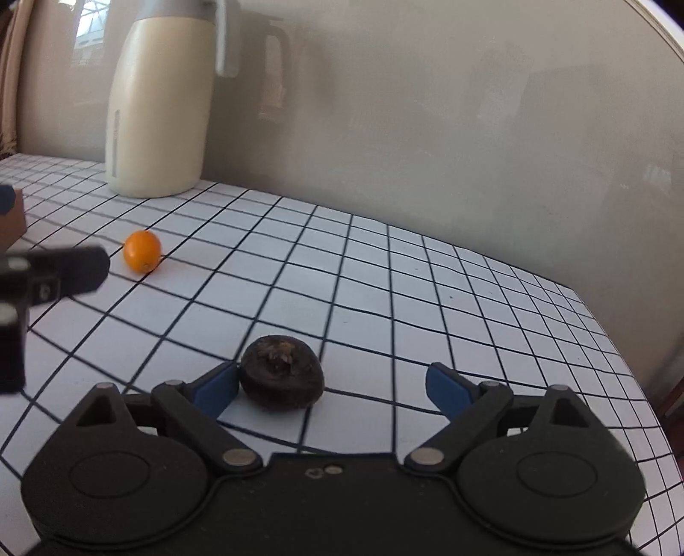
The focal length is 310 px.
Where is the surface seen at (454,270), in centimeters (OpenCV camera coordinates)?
(13.8, -2.4, 35.0)

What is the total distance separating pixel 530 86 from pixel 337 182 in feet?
1.038

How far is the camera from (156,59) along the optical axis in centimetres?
23.1

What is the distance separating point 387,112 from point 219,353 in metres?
0.354

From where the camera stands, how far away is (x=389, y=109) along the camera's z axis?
36.1 cm

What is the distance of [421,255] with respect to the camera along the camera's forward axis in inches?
14.05

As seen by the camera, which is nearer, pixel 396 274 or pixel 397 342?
pixel 397 342

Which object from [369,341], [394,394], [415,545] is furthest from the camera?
[369,341]

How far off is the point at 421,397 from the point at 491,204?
1.108ft

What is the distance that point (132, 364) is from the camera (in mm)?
150

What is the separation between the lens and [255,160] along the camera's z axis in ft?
1.364

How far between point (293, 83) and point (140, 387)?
39.2 cm

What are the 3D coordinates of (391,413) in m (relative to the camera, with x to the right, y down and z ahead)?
(0.032, 0.070, 0.170)

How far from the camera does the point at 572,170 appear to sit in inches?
13.91

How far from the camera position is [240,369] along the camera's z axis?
133 millimetres

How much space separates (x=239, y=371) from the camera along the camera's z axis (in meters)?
0.133

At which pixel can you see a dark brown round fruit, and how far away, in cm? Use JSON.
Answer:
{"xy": [281, 372], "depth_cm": 12.9}

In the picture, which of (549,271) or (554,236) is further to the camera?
(549,271)
